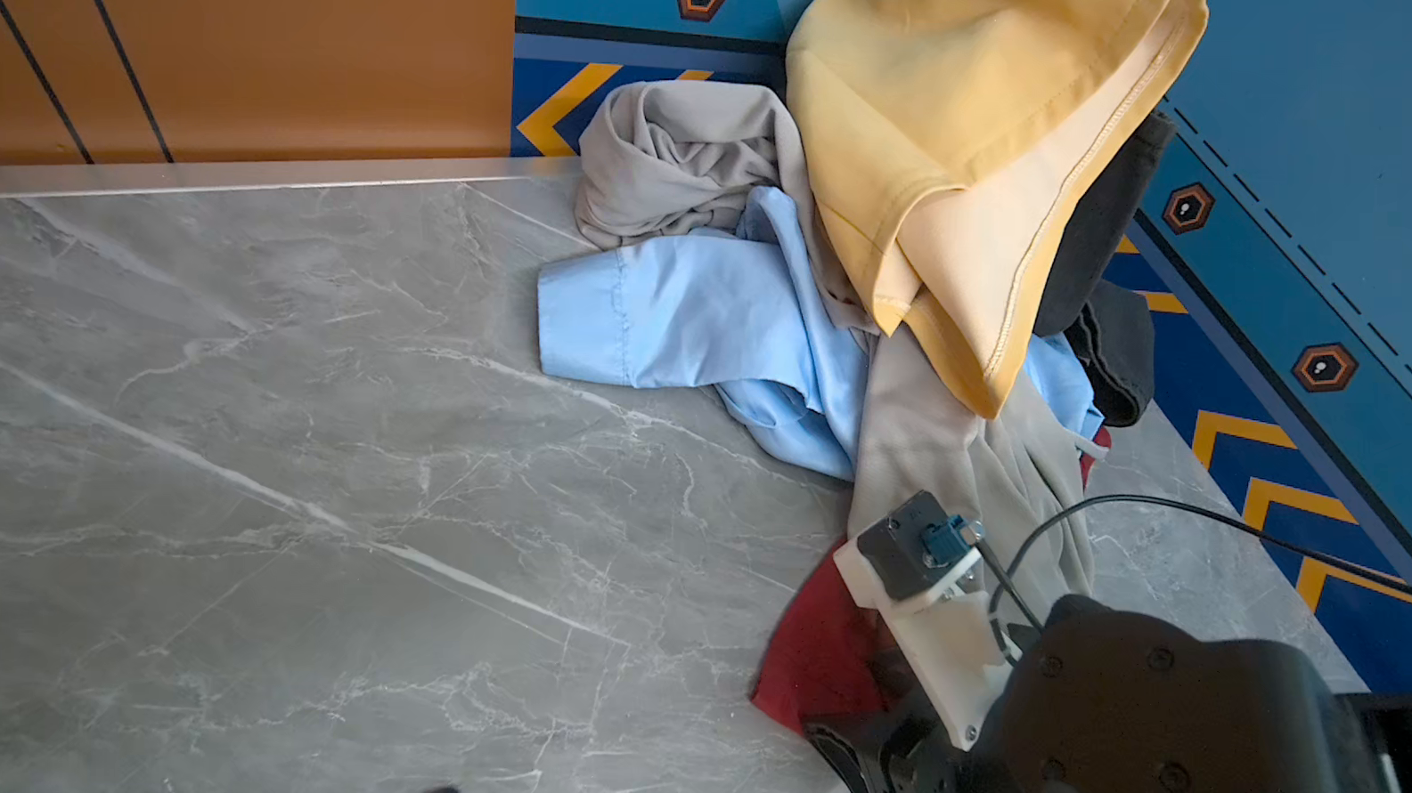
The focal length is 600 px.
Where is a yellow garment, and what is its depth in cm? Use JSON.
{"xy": [980, 76], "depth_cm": 36.9}
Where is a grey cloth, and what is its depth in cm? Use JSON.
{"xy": [998, 469], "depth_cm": 37.4}
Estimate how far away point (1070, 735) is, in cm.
15.9
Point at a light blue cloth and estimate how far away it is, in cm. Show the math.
Location: (700, 309)
Opposite edges: (592, 255), (867, 356)
Span in pixels = √((867 - 592)² + (356 - 255)²) = 293 px
True span ≈ 19.1 cm
Depth = focal length × true span / span in pixels = 600 × 19.1 / 293 = 39.1 cm
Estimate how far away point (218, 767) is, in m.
0.238
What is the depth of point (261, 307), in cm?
32.4
